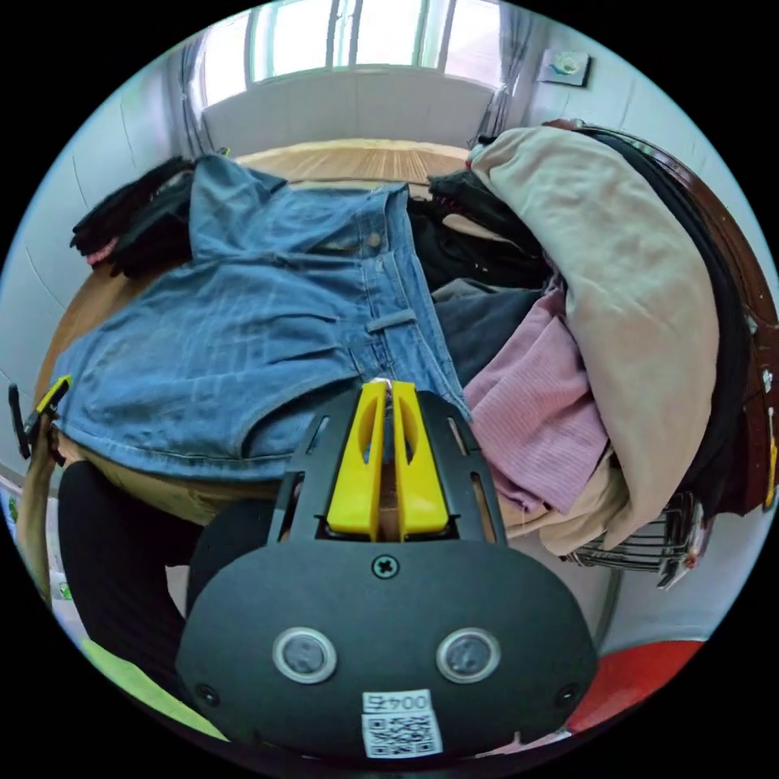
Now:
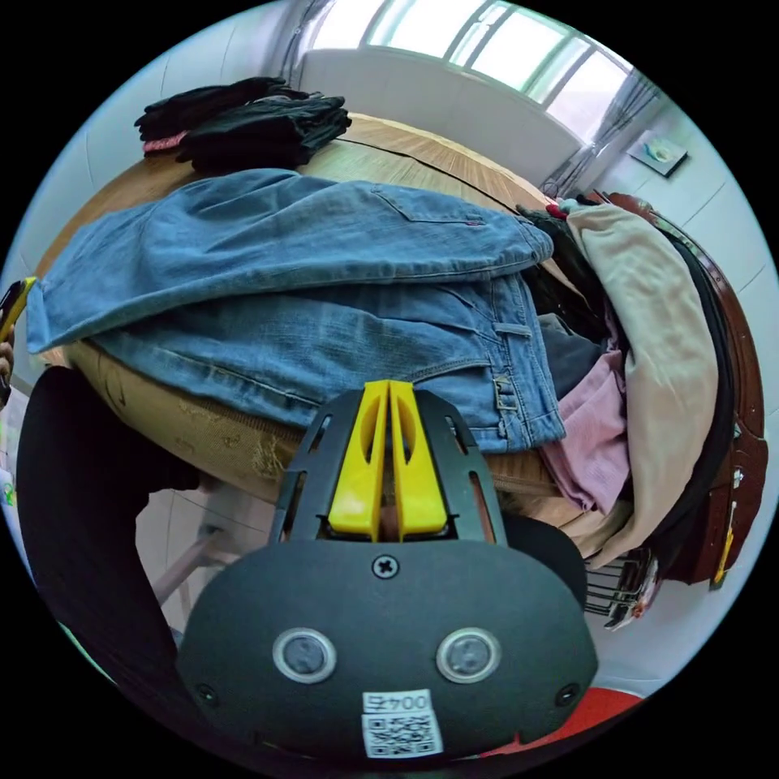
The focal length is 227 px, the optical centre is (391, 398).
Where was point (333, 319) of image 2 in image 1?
[203, 390]
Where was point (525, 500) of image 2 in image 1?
hidden
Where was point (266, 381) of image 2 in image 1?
[178, 453]
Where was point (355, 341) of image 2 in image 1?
[219, 404]
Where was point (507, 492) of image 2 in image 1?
hidden
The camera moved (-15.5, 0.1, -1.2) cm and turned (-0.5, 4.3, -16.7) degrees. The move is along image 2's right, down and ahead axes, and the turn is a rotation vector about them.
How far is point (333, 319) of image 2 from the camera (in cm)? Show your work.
Match in image 1: (203, 390)
Lens distortion: too large to triangulate
Depth ≈ 19.6 cm
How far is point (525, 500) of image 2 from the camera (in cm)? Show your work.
Match in image 1: hidden, so can't triangulate
Depth ≈ 23.4 cm
